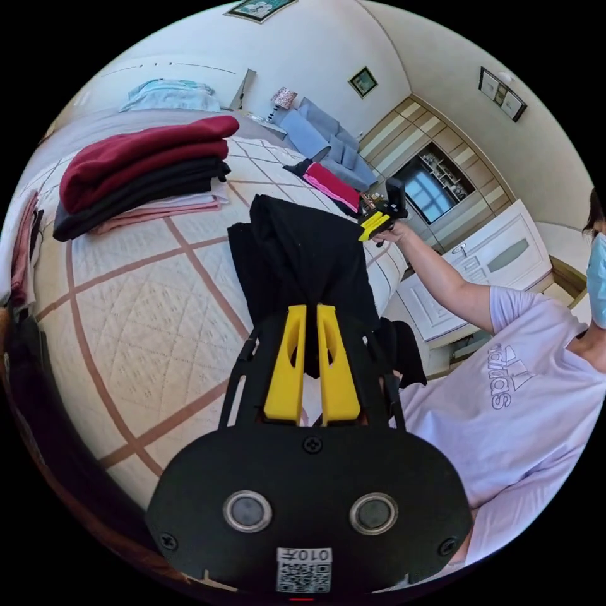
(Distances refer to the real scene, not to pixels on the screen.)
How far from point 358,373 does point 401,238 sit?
1.621 feet

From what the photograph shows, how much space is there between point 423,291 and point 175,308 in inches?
102.60

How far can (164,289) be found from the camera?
0.190m

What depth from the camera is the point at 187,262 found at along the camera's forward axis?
0.738 ft

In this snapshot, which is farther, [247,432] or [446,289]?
[446,289]

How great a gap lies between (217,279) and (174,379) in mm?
151

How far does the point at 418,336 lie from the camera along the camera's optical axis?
2230 millimetres

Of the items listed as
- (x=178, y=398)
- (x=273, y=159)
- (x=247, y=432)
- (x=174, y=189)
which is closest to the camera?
(x=247, y=432)

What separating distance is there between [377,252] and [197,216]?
26.16 inches

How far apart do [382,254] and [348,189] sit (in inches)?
16.69

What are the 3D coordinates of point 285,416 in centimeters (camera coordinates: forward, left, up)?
(6.1, 0.8, -4.1)

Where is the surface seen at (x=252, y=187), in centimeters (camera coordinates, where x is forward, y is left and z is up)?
(42.3, 15.1, 34.8)

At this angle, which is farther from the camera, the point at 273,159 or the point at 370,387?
the point at 273,159

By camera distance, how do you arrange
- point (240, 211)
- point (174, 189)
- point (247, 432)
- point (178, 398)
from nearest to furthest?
point (247, 432) → point (178, 398) → point (174, 189) → point (240, 211)

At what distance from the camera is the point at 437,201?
8.737 feet

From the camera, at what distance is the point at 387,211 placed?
381 mm

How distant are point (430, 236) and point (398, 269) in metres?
3.374

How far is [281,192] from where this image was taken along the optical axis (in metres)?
0.494

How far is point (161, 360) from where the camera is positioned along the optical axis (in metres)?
0.155

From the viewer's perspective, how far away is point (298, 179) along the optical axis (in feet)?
2.117

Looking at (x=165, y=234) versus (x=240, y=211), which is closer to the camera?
(x=165, y=234)

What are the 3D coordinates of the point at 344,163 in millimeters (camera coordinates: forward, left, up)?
(2523, -711, 2669)

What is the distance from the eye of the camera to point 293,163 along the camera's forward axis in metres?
0.747
